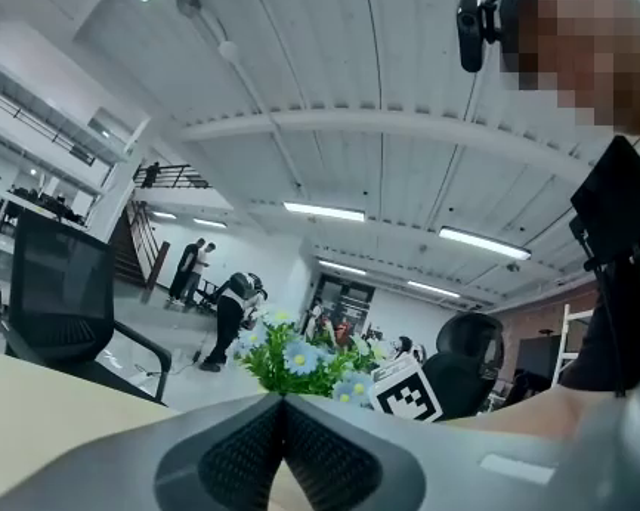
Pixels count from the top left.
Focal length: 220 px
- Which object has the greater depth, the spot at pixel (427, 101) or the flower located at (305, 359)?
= spot at pixel (427, 101)
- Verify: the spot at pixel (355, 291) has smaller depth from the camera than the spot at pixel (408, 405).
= No.
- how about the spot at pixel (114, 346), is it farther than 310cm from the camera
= No.
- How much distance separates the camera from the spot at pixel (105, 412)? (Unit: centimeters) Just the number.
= 17
